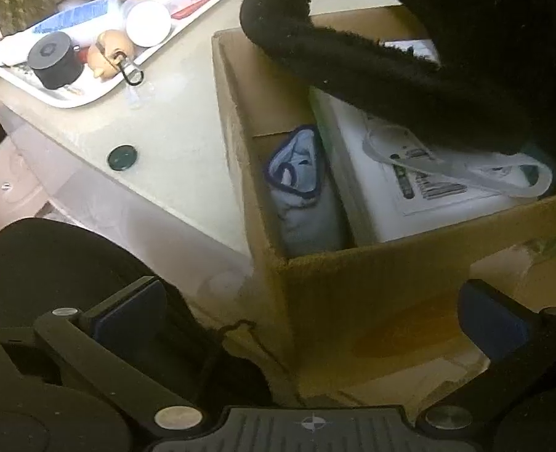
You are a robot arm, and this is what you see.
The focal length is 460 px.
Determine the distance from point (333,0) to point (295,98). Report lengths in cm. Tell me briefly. Straight-line distance, point (333,0) to point (295,98): 33.7 centimetres.
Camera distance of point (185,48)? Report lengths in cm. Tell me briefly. Relative to the camera, point (185,48) sits at a depth of 46.6 centimetres.
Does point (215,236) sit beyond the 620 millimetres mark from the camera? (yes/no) No.
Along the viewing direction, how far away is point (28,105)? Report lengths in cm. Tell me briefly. In camera coordinates, point (28,105) has a depth of 42.5 centimetres.
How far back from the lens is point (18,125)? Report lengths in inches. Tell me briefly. Measured from the camera, point (18,125) is 17.4 inches away.
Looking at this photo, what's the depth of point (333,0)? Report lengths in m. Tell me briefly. From where the picture was taken, point (333,0) is about 0.507 metres away.
